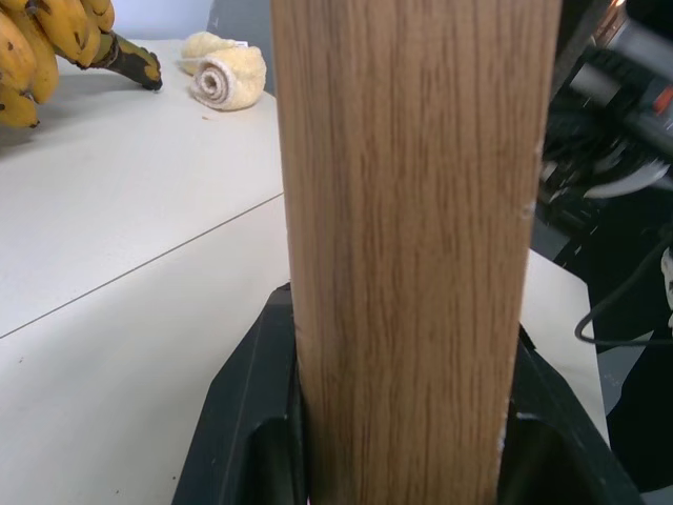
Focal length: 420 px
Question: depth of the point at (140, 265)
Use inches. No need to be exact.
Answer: Approximately 12 in.

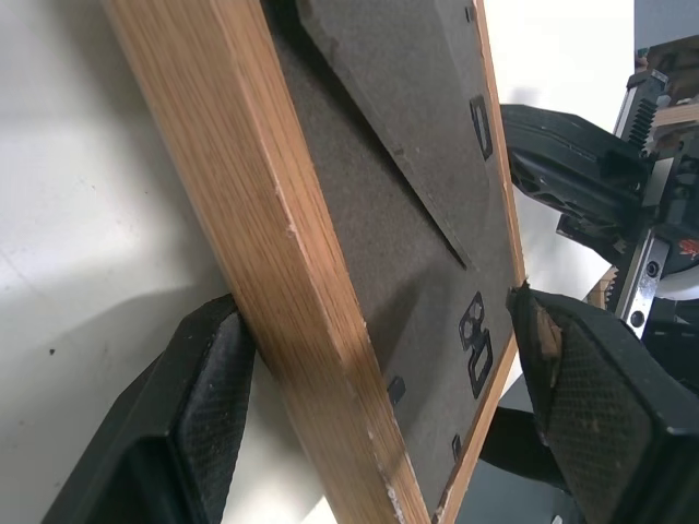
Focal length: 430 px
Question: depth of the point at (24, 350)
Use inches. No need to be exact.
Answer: Approximately 3 in.

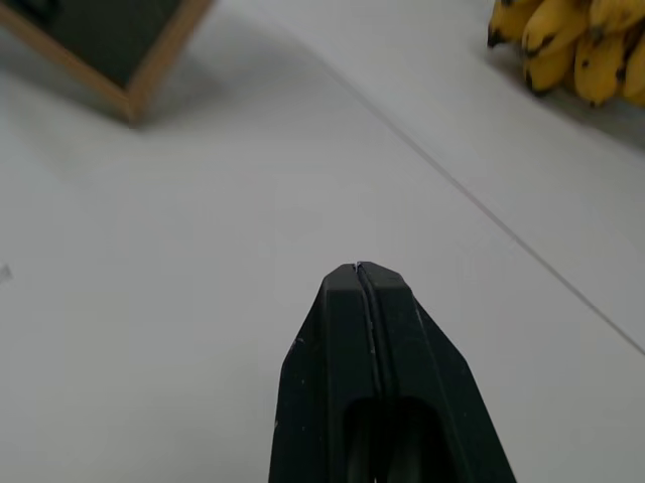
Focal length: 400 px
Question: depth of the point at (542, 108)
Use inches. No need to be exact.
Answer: Approximately 14 in.

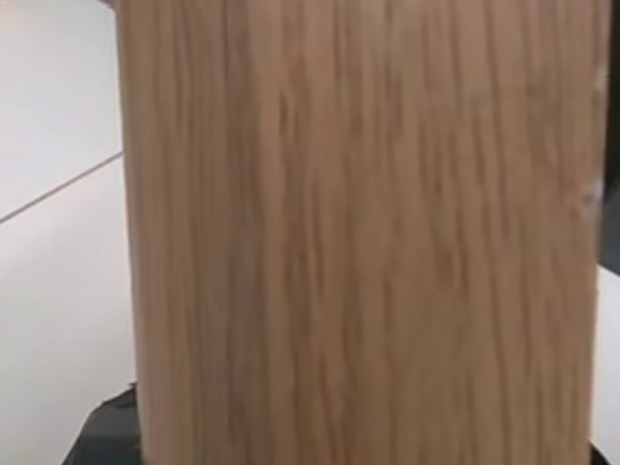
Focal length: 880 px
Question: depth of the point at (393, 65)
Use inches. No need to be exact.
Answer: Approximately 2 in.

